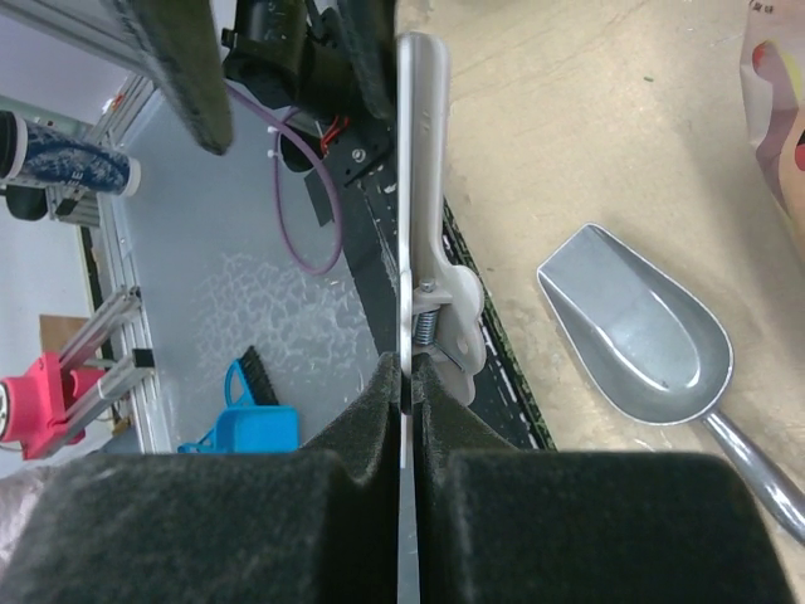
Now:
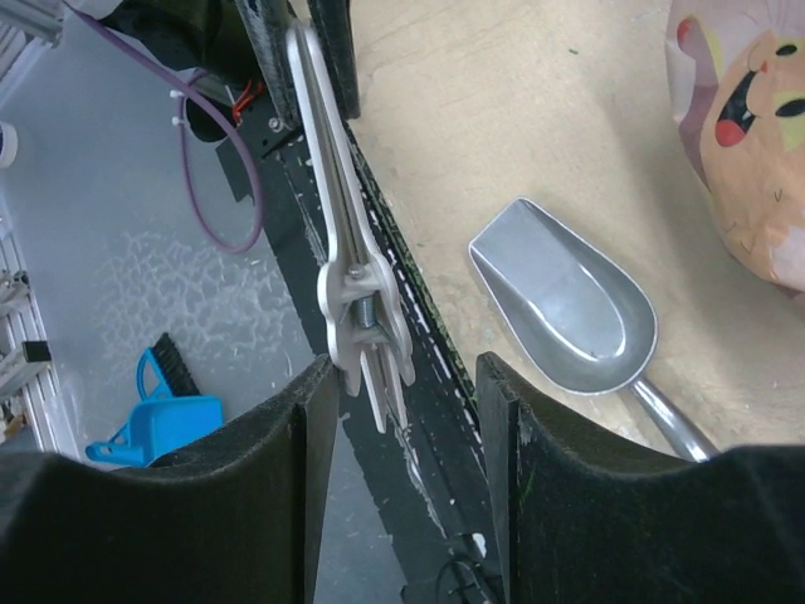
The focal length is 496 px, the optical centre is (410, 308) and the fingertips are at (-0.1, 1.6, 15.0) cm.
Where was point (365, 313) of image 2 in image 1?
[427, 329]
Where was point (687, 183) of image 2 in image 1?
[767, 209]
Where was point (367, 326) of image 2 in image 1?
[426, 343]
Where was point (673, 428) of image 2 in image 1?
[751, 466]
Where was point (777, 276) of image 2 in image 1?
out of view
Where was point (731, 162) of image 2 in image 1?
out of view
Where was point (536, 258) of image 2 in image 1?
[606, 284]
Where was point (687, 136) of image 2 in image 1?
[765, 161]
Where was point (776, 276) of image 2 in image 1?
out of view
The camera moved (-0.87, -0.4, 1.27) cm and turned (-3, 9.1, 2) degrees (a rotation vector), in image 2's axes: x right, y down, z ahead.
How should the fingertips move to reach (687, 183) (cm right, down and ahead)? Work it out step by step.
In image 1: (767, 209)
Lens distortion: too large to triangulate
Estimated depth: about 31.5 cm
Right of the camera: about 17.8 cm
Down from the camera: about -8.1 cm
From the fingertips = (right, down, depth) - fingertips = (17.8, -8.1, 31.5) - (-0.1, 1.6, 15.0) = (17.9, -9.7, 16.5) cm
Between the fingers? no
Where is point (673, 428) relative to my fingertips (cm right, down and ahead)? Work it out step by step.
In image 1: (751, 466)
Lens distortion: small, but the parallax is too slight for a reliable depth
Estimated depth: about 28.5 cm
Right of the camera: about 15.3 cm
Down from the camera: about 7.0 cm
From the fingertips = (right, down, depth) - fingertips = (15.3, 7.0, 28.5) - (-0.1, 1.6, 15.0) = (15.4, 5.4, 13.5) cm
Between the fingers? no
